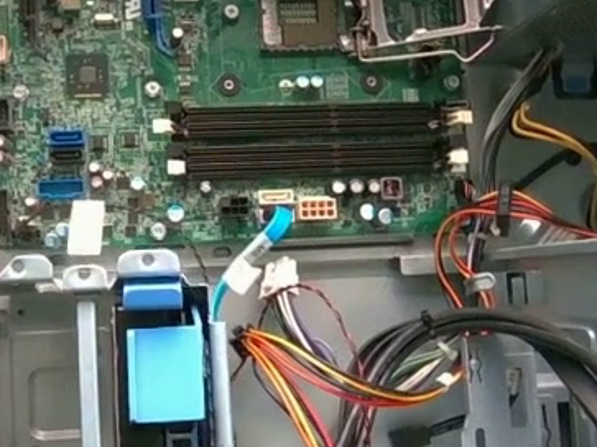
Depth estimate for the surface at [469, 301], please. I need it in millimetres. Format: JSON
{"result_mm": 345}
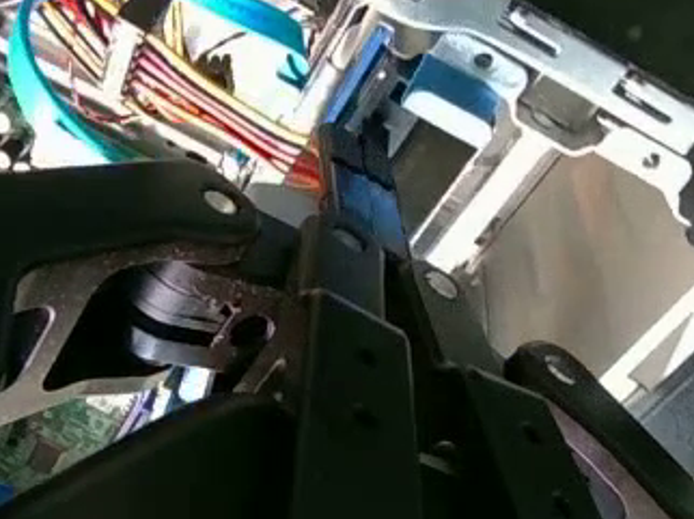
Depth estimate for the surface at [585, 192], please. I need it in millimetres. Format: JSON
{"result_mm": 288}
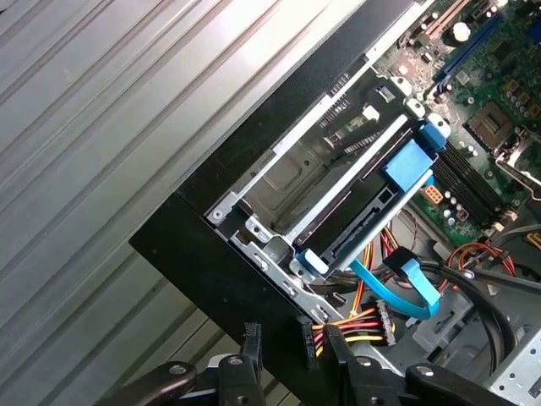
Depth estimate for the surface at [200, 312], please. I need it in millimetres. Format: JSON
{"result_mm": 349}
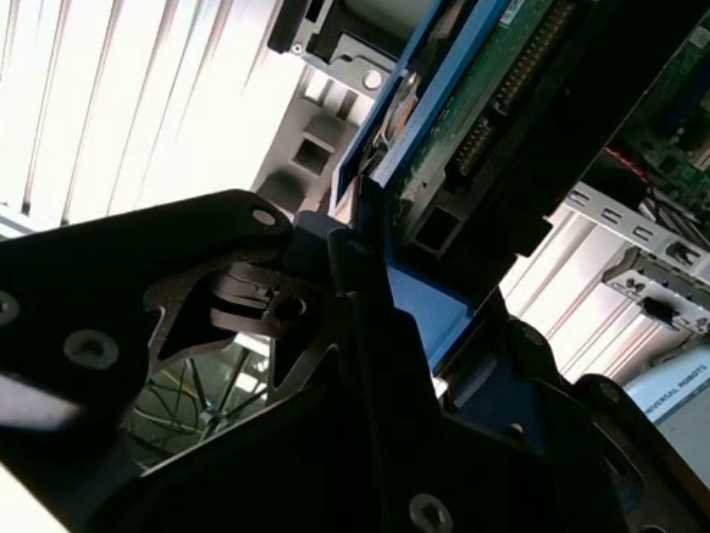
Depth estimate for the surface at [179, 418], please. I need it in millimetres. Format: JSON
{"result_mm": 1869}
